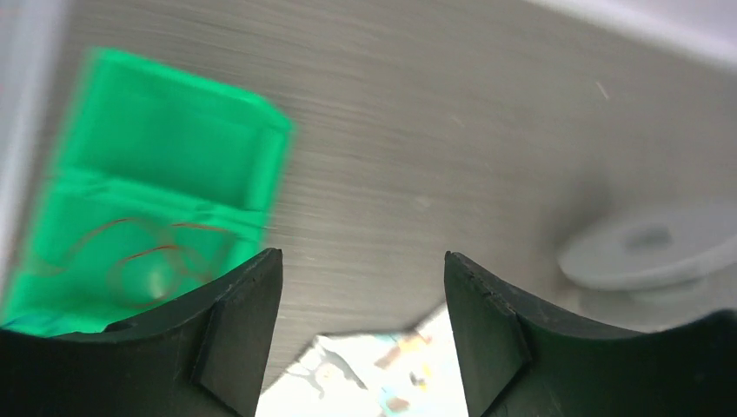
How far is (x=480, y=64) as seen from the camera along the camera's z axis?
0.522 metres

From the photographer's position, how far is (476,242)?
504mm

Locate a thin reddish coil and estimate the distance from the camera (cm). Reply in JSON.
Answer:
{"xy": [148, 256], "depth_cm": 39.3}

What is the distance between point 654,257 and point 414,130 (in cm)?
31.1

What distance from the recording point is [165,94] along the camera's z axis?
386 mm

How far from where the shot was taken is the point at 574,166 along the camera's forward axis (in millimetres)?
557

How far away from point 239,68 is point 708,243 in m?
0.545

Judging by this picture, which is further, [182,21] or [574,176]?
[574,176]

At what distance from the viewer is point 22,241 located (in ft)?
1.220

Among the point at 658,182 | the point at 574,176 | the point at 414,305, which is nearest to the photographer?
the point at 414,305

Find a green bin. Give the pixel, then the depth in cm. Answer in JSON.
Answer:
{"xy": [165, 148], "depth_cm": 40.6}

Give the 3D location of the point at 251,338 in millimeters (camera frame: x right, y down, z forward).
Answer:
(-34, 37, 108)

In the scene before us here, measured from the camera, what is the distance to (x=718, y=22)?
602 mm

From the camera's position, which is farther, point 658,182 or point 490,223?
point 658,182

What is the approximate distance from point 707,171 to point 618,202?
0.679 ft

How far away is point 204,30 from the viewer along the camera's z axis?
426mm

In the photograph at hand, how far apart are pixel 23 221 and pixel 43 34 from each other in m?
0.195

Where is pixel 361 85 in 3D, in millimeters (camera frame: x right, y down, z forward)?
(-9, -158, 473)

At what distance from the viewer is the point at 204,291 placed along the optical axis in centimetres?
9.6
